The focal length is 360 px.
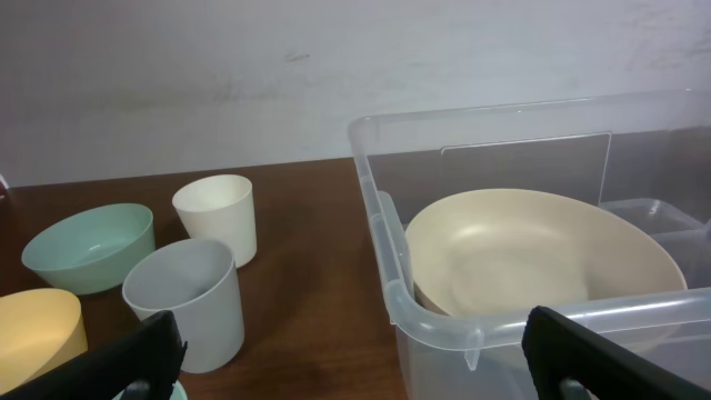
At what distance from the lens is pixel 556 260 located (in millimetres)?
328

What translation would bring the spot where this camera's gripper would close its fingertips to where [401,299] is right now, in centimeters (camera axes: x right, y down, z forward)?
(2.1, 1.1, 6.8)

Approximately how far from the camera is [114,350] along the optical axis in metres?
0.071

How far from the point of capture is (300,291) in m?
0.345

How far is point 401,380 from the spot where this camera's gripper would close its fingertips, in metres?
0.193

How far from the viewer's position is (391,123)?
358 mm

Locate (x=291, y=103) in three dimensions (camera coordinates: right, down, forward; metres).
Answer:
(-0.104, -0.153, 0.570)

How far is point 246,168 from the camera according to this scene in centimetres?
60.7

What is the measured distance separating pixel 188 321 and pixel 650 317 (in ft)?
0.828

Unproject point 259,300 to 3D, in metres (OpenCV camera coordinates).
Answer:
(-0.092, 0.093, 0.338)

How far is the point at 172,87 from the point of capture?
1.787ft

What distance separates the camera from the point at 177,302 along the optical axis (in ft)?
0.934

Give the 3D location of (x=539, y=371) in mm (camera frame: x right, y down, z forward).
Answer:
(45, 42, 89)

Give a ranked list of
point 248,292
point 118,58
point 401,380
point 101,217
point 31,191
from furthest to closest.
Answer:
point 31,191 > point 118,58 > point 101,217 > point 248,292 > point 401,380

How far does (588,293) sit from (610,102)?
206 mm

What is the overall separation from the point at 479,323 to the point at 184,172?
58.4 centimetres

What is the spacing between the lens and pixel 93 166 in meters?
0.596

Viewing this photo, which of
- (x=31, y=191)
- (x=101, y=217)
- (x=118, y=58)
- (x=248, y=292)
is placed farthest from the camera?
(x=31, y=191)

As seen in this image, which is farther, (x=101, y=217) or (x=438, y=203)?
(x=101, y=217)

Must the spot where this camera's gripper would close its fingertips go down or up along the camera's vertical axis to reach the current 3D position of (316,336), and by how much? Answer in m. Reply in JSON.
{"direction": "down", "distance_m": 0.078}

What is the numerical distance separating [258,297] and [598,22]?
62.4 cm

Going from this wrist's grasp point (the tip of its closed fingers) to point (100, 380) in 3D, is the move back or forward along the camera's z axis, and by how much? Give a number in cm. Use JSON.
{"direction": "back", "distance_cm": 2.9}

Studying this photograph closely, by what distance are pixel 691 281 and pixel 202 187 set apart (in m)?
0.472

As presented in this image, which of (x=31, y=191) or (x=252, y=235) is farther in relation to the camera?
(x=31, y=191)

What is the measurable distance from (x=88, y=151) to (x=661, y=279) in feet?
2.451

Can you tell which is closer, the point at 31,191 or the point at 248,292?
the point at 248,292

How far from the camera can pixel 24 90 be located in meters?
0.534
